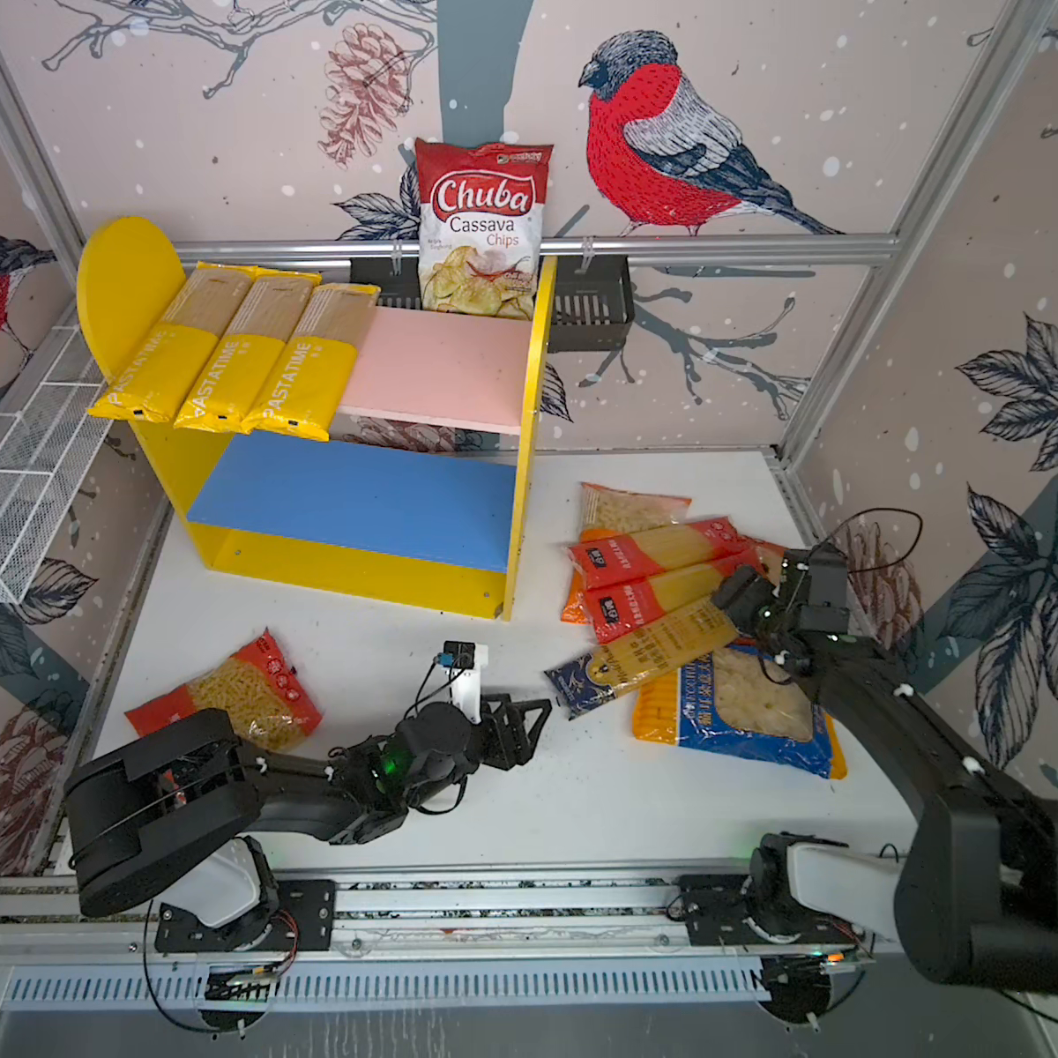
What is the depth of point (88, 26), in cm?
75.8
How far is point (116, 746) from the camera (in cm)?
88.1
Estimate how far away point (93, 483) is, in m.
1.021
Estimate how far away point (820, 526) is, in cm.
117.6
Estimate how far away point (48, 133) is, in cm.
83.0
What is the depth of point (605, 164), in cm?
88.7
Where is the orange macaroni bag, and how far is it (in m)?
(604, 510), 1.092 m
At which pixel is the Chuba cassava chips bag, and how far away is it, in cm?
(481, 204), 85.8 cm
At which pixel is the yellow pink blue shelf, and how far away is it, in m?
(419, 490), 0.997 m
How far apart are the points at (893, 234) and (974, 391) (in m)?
0.278
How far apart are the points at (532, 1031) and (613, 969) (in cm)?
10.8
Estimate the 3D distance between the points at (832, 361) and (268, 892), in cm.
114.1
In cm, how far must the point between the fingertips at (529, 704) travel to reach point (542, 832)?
16.5
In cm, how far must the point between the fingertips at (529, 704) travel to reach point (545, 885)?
21.3
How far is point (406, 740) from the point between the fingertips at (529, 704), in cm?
23.6
